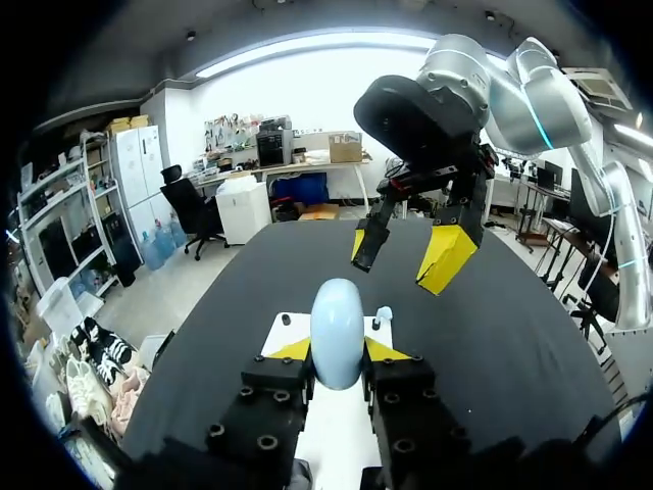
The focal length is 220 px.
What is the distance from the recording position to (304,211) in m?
2.592

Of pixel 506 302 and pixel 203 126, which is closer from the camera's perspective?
pixel 506 302

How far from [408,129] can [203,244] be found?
290.0cm

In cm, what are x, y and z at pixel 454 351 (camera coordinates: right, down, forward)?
(14.3, 12.0, 22.7)

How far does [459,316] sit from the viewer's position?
276 mm

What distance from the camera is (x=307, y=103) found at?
2.395 metres

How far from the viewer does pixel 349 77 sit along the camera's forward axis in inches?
85.33

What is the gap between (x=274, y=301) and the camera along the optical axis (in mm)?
332

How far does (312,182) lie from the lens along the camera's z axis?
258.7cm

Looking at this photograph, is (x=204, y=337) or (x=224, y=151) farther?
(x=224, y=151)

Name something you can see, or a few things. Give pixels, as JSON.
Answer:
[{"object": "pale blue case", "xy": [338, 317]}]

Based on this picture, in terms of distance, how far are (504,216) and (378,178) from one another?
218.3 centimetres

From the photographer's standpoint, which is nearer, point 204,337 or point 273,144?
point 204,337

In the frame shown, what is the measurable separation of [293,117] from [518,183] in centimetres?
318.5

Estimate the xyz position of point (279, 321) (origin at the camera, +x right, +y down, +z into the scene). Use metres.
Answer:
(-0.087, 0.089, 0.282)

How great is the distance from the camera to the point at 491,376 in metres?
0.183

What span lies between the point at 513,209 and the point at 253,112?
14.760 ft

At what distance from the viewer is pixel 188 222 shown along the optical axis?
1918mm
